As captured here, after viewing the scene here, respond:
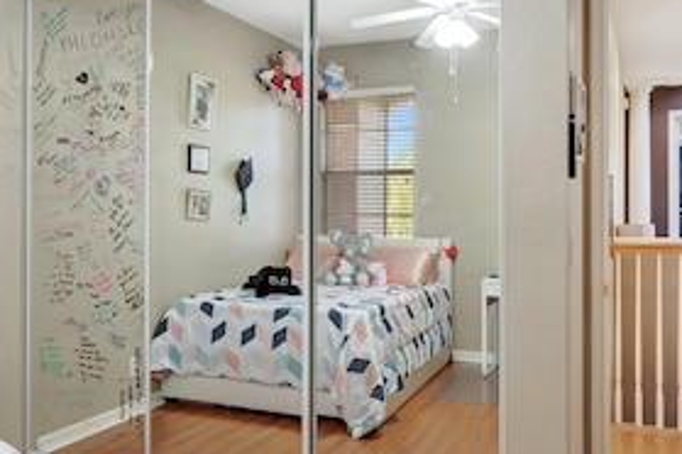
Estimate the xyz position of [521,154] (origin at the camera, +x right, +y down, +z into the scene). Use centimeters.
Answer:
(60, -25, 236)

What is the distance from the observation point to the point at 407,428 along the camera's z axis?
3.01 metres

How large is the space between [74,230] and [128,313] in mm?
494

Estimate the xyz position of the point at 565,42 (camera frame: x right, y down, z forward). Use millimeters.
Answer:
(724, -604, 2276)

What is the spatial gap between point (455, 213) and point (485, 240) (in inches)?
6.0

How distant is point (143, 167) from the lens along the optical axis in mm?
3118

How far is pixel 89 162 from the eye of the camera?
3.26 metres

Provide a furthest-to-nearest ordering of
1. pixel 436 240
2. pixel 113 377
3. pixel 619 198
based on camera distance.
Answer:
pixel 619 198 → pixel 113 377 → pixel 436 240

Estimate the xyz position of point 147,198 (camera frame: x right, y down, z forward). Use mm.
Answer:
(-874, -133, 3111)

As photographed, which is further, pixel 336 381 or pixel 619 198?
pixel 619 198

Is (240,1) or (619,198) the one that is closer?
(240,1)

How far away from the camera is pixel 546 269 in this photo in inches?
92.0

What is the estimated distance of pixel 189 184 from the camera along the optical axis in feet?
10.3

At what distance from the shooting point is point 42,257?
3374 millimetres

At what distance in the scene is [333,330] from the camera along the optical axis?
9.50ft

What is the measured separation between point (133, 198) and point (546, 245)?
5.98 ft

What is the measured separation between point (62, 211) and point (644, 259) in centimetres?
315

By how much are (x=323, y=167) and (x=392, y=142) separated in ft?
0.95

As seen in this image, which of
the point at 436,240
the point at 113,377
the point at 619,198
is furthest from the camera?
the point at 619,198

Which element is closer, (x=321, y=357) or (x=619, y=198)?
(x=321, y=357)

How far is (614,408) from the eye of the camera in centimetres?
410

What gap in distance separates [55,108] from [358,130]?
1.56 meters

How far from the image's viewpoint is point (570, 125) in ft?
7.72
